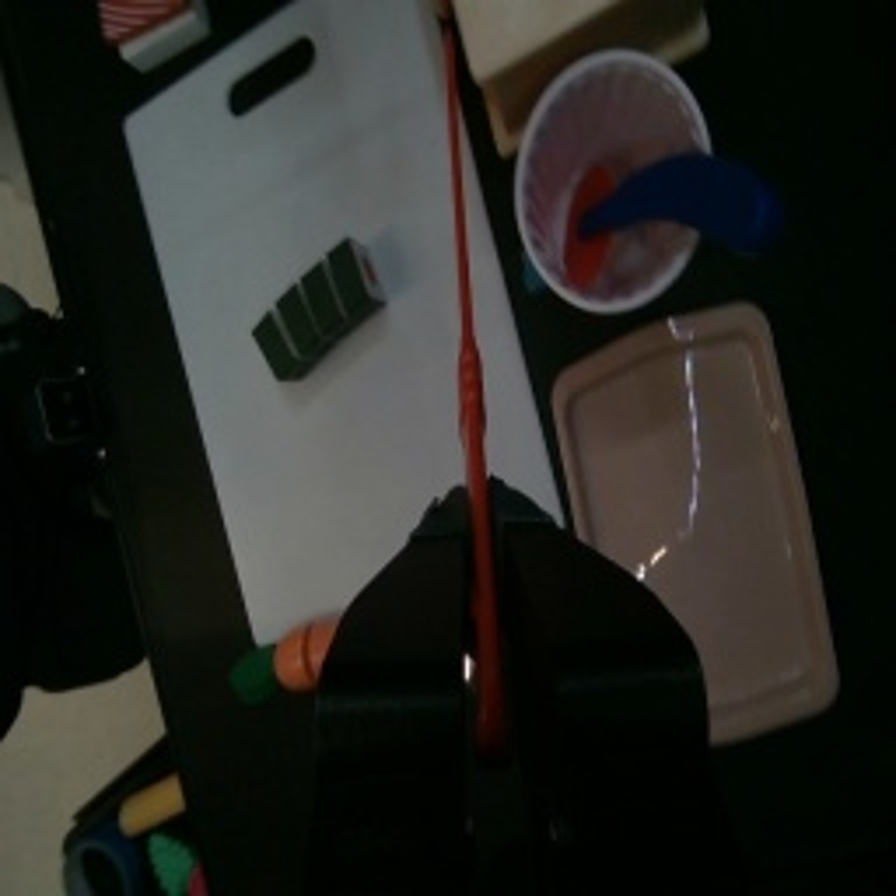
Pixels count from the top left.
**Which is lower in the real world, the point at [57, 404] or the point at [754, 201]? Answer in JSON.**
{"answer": "point at [57, 404]"}

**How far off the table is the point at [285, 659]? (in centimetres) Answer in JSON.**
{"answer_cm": 3.4}

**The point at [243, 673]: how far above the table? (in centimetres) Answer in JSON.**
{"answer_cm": 2.0}

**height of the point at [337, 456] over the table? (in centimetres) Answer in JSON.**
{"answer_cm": 0.0}

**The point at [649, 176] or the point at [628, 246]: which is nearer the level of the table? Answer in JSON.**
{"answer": "point at [628, 246]"}

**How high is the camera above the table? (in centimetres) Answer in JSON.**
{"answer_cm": 41.0}

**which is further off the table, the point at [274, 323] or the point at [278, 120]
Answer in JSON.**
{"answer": "point at [274, 323]"}

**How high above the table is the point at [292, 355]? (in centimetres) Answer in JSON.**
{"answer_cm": 3.9}

